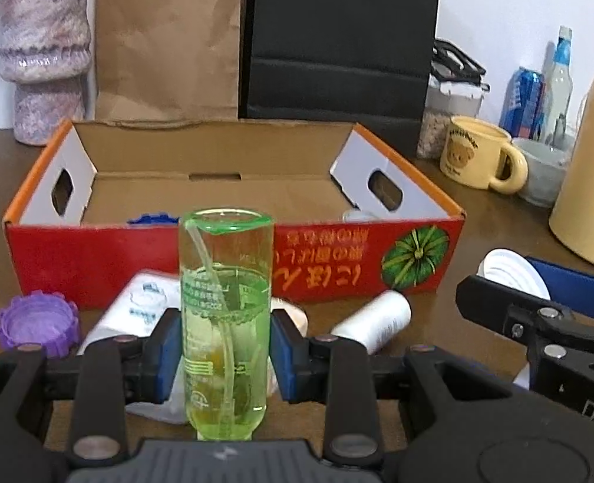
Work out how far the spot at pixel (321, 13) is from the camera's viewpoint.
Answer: About 515 mm
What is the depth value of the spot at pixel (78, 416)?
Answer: About 64 mm
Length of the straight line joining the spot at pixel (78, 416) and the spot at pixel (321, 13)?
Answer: About 559 mm
